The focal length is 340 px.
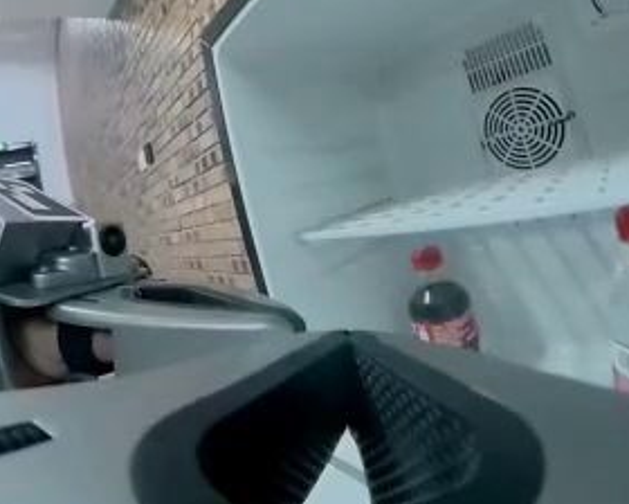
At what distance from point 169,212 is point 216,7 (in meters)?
0.930

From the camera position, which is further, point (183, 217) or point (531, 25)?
point (183, 217)

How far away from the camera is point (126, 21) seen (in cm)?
140.7

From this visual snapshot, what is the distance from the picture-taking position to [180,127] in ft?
3.829

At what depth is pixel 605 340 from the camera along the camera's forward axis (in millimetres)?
280

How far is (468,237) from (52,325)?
37.4 centimetres

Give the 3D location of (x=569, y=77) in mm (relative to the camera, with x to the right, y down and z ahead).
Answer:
(227, -143, 223)

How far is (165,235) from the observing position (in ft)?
5.323

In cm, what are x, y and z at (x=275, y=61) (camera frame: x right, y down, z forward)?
(-4.3, -18.5, 29.9)

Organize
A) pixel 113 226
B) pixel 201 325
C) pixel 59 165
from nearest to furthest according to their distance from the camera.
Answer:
pixel 201 325, pixel 113 226, pixel 59 165

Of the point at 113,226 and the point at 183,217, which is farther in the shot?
the point at 183,217

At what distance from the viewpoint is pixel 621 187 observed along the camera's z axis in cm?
12.8

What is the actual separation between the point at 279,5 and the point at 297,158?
0.148m

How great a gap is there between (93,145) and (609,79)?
126.68 inches

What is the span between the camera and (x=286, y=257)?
32.5cm

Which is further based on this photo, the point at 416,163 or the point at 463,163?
the point at 416,163

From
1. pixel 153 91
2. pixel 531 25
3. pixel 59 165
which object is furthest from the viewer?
pixel 59 165

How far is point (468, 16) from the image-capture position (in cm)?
26.0

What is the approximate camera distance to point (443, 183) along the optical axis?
36.0 cm

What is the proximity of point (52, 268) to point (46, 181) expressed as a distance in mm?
5233

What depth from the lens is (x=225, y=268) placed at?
1202 millimetres

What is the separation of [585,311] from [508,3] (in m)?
0.318

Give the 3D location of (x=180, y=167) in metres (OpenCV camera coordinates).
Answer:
(-0.521, -0.305, 1.252)
